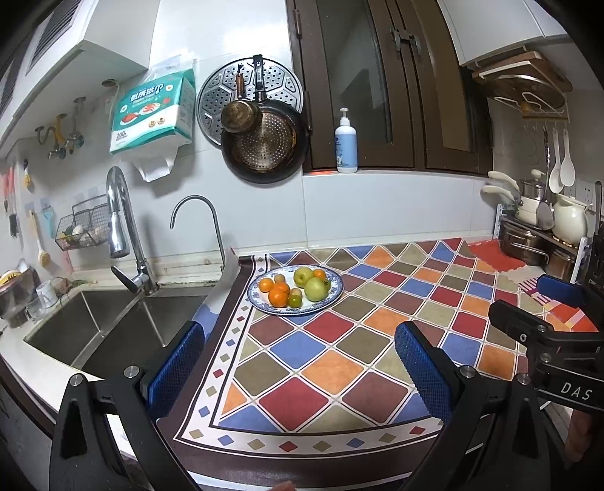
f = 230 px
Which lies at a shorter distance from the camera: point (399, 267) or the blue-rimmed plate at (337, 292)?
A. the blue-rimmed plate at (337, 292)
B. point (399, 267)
A

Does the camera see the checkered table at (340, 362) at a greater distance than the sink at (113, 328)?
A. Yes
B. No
B

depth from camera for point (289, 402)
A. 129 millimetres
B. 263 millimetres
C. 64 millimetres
B

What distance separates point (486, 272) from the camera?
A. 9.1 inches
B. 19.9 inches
B

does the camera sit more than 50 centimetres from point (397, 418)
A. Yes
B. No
B

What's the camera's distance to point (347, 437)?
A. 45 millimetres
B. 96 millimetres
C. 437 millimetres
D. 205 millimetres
D

